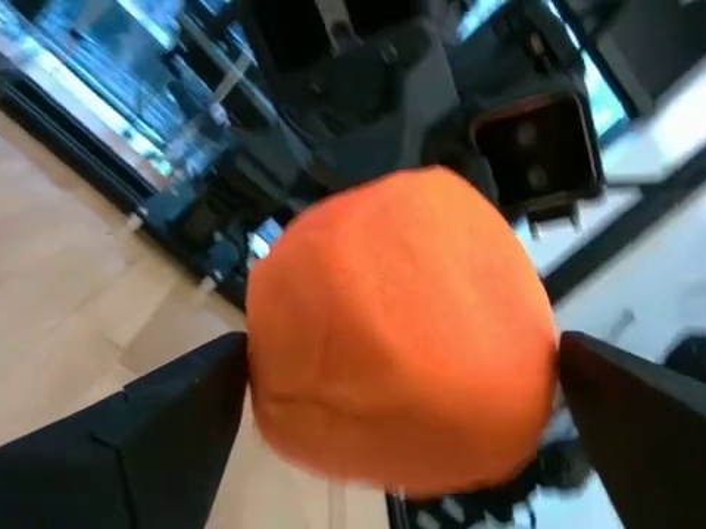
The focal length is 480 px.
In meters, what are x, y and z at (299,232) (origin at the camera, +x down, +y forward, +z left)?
(-0.007, 0.102, 0.012)

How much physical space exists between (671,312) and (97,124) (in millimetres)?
3000

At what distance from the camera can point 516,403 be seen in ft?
0.297

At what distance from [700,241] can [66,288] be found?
10.055ft

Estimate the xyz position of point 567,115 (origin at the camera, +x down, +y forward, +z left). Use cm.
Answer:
(-6.2, 19.8, -8.9)

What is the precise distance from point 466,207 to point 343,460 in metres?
0.060

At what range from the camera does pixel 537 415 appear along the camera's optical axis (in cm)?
9.3

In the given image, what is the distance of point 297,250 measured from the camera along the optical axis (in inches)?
3.91

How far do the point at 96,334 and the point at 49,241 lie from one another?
10.4cm

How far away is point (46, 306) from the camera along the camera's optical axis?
35.7 cm

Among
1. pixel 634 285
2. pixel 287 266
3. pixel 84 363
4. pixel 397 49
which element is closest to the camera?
pixel 287 266

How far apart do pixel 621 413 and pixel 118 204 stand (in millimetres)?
568

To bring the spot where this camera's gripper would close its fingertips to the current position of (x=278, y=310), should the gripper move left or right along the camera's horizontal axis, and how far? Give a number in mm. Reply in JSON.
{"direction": "left", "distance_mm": 26}

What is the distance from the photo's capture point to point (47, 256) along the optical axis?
0.399 meters

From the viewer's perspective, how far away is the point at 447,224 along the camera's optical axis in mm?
101

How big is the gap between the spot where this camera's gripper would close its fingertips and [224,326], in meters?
0.448

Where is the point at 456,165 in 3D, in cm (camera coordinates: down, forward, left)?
(-3.8, 18.2, -4.0)

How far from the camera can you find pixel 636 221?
0.547 m

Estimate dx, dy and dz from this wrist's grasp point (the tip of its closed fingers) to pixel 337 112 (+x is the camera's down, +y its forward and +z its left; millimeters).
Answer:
(-80, 79, 16)

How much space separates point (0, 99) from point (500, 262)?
24.09 inches

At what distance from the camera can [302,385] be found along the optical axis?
9.4cm

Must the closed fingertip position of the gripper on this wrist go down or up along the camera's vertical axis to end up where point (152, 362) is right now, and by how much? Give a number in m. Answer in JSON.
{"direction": "down", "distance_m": 0.063}

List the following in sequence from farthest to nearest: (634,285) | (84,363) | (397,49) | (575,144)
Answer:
(634,285), (84,363), (575,144), (397,49)

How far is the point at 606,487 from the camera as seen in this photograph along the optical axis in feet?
0.289

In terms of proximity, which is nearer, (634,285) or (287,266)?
(287,266)

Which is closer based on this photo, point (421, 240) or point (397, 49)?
point (421, 240)
